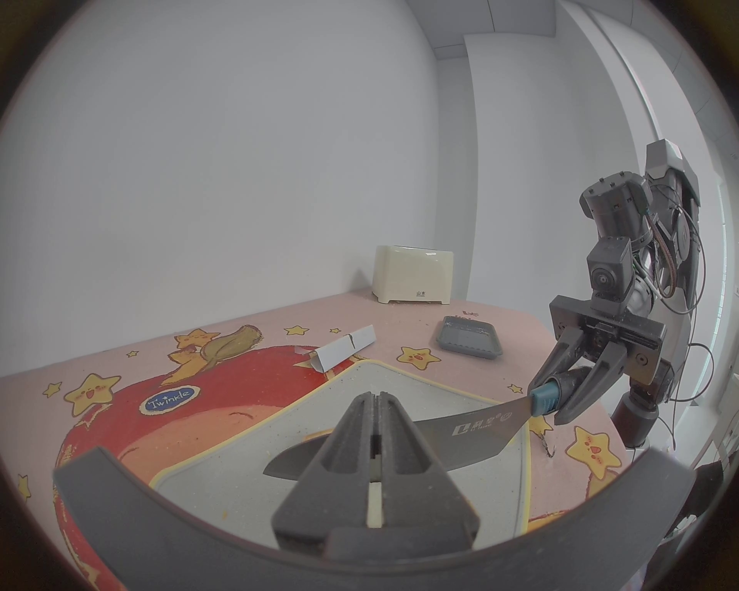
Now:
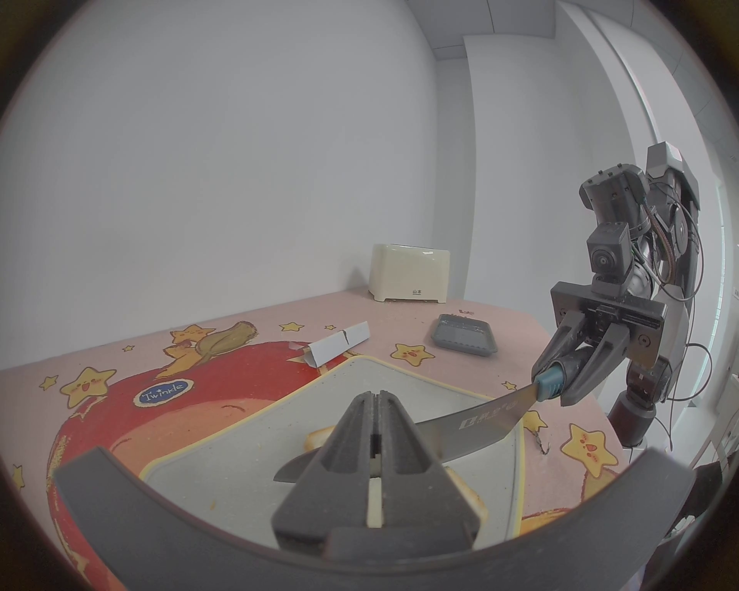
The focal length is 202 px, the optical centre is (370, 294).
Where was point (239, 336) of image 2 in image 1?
[244, 340]
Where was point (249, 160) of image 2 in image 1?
[252, 163]
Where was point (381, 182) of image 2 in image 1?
[384, 184]
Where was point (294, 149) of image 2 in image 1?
[297, 151]
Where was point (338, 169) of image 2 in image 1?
[340, 171]
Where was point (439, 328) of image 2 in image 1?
[444, 330]
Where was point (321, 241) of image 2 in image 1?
[324, 243]
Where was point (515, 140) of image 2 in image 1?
[517, 139]
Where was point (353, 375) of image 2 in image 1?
[360, 380]
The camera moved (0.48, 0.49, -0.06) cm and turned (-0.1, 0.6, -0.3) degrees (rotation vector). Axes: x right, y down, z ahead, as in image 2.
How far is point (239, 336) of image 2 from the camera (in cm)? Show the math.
Same point in image 1: (244, 340)
Lens distortion: too large to triangulate
Depth by eye ≈ 27.2 cm
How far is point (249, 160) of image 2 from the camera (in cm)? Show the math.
Same point in image 1: (252, 163)
Lens distortion: too large to triangulate
Depth by eye ≈ 31.7 cm
